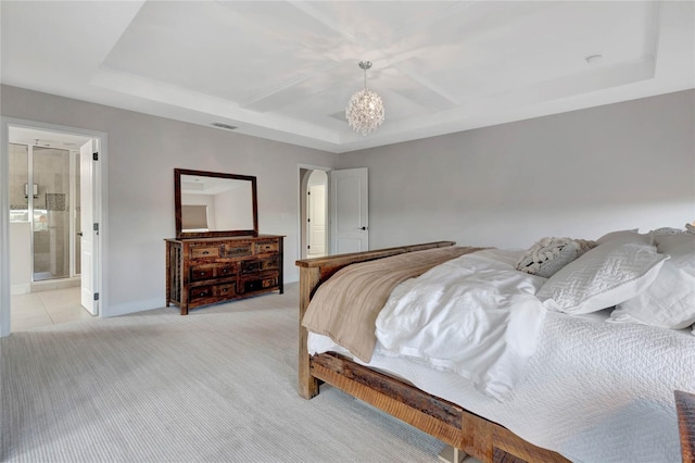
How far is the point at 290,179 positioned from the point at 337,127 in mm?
1162

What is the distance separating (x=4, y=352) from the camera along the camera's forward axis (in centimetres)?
279

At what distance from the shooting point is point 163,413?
196cm

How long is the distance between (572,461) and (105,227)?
176 inches

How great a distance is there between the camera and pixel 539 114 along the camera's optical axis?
4102mm

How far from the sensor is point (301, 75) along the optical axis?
3.40 metres

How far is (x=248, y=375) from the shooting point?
2412mm

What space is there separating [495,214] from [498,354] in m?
3.69

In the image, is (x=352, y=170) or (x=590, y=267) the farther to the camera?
(x=352, y=170)

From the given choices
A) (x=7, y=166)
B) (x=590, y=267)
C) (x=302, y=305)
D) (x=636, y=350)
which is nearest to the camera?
(x=636, y=350)

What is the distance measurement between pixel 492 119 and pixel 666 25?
202cm

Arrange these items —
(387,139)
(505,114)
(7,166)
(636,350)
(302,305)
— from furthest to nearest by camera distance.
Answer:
(387,139), (505,114), (7,166), (302,305), (636,350)

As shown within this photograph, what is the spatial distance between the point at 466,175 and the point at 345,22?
9.78 ft

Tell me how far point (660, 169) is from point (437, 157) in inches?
99.6

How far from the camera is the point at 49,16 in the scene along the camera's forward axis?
2.13 meters

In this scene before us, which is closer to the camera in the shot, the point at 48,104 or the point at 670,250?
the point at 670,250

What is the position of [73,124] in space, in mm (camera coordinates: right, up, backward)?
(-2900, 1131, -3539)

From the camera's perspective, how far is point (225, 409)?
2010 millimetres

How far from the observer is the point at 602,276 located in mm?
1308

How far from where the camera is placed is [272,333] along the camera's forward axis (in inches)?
128

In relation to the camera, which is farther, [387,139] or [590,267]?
[387,139]

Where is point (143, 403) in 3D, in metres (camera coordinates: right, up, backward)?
(-1.25, -1.06, -2.05)

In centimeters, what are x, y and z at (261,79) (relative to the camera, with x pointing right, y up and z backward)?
(-91, 160, -353)
